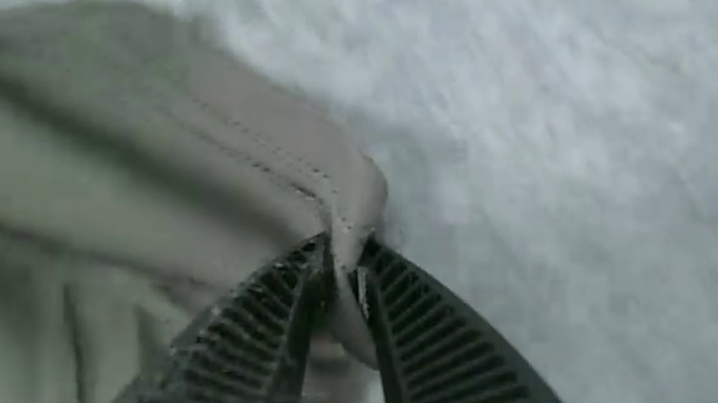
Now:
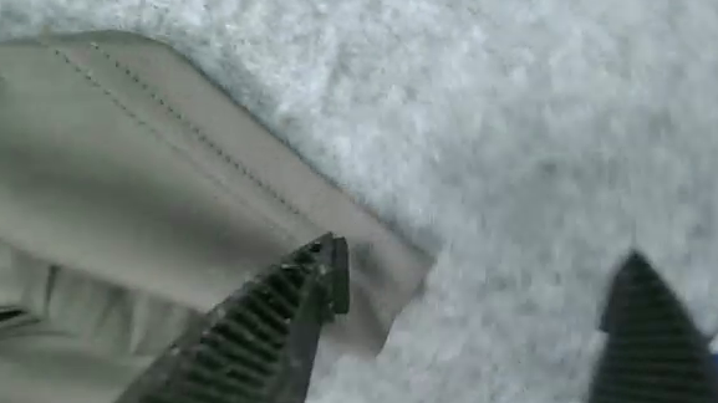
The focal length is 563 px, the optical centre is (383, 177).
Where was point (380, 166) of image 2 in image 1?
hidden
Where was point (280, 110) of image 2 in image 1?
hidden
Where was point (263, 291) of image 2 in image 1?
on the gripper
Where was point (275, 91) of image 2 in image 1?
hidden
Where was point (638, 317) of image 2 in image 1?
on the gripper
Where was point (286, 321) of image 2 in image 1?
on the gripper
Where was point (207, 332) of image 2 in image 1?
on the gripper
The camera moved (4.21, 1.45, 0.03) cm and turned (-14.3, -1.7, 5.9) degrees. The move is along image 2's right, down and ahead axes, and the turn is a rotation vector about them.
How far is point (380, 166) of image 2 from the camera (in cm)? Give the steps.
In image 1: hidden, so can't triangulate
Depth by eye ≈ 15.2 cm
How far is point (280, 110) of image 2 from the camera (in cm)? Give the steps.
In image 1: hidden, so can't triangulate
Depth by eye ≈ 14.6 cm
